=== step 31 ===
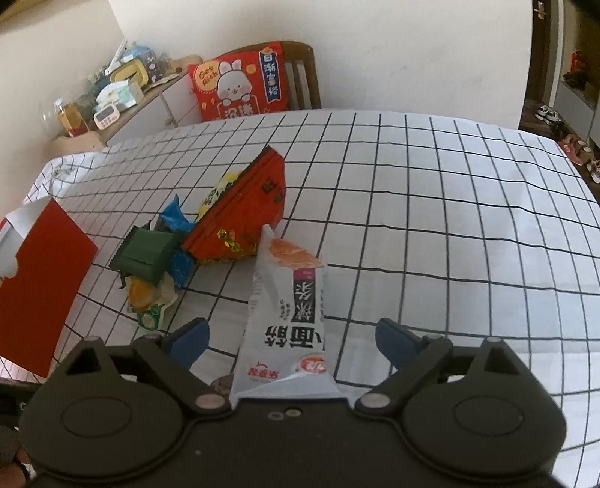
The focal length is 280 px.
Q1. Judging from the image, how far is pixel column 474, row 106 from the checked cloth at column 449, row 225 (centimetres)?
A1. approx 93.5 cm

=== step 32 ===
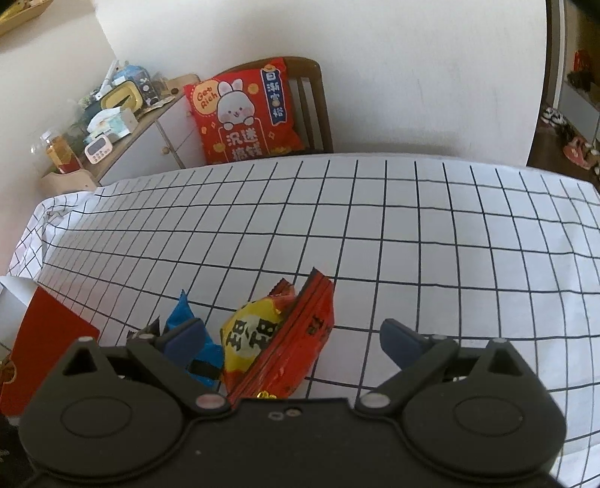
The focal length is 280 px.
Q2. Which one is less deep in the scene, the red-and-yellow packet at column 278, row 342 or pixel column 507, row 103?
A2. The red-and-yellow packet at column 278, row 342 is nearer the lens.

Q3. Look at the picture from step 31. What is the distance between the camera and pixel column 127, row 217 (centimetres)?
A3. 35.1 cm, roughly.

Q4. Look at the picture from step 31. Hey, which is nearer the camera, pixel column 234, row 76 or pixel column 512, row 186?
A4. Closer: pixel column 512, row 186

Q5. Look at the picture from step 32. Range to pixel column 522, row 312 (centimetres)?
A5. 18.0 cm from the camera.

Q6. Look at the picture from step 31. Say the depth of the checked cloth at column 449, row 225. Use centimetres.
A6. Around 23.1 cm.

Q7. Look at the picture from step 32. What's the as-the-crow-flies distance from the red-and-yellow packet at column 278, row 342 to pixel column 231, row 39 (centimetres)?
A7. My estimate is 99.4 cm.

